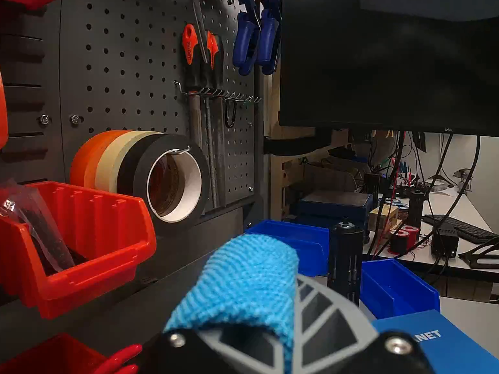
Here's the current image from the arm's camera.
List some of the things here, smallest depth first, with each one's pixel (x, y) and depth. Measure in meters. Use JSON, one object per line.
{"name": "tape roll", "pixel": [108, 166], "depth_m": 0.301}
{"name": "tape roll", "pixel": [84, 164], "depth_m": 0.313}
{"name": "tape roll", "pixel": [170, 172], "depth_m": 0.375}
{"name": "orange black screwdriver", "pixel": [194, 80], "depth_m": 0.490}
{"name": "blue plastic bin", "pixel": [311, 244], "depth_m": 0.629}
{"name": "blue plastic bin", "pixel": [388, 289], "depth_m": 0.742}

